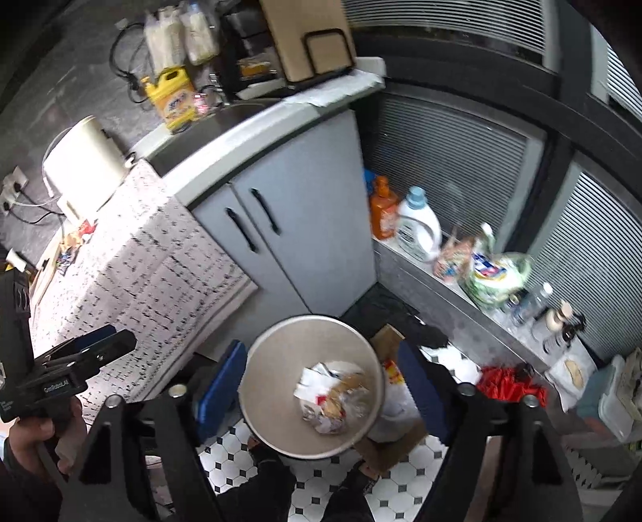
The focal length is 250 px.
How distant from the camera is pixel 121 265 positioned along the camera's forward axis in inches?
12.34

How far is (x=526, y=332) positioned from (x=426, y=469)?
656 mm

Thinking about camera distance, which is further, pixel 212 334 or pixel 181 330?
pixel 212 334

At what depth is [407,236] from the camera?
0.741 metres

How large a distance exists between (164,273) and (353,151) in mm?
507

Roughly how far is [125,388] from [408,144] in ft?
3.202

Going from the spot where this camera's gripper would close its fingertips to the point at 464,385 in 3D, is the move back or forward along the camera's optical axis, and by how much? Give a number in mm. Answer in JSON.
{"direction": "back", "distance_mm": 54}

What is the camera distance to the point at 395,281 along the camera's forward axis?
985 millimetres

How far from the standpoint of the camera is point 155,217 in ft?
1.066

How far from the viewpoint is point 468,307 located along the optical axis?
69.4 centimetres

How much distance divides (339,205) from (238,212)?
0.291m

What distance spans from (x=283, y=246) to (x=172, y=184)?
1.008 feet

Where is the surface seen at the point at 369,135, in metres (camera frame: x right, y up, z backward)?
(0.153, 0.436, -0.677)

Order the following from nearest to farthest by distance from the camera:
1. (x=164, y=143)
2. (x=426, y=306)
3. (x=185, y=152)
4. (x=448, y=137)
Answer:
(x=185, y=152)
(x=448, y=137)
(x=164, y=143)
(x=426, y=306)

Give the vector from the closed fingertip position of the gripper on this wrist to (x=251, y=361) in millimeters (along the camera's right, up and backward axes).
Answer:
(-123, -114, -274)

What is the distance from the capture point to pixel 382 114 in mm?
576

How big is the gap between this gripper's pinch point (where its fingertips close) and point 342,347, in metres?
0.368

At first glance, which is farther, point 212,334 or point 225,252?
point 212,334

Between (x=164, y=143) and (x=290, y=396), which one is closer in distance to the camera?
(x=290, y=396)

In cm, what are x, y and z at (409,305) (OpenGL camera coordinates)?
(38.9, -13.3, -103.3)

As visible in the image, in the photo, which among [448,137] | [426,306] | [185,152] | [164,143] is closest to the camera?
[185,152]

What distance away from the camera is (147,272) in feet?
1.172

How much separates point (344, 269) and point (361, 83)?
1.943ft

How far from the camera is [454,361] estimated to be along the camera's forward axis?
906 millimetres

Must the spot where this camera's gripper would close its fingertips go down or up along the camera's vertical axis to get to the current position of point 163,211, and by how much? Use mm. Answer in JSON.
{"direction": "up", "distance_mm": 138}

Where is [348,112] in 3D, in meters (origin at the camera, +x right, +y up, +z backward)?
(0.062, 0.370, -0.473)

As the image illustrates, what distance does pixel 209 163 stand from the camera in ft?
1.148
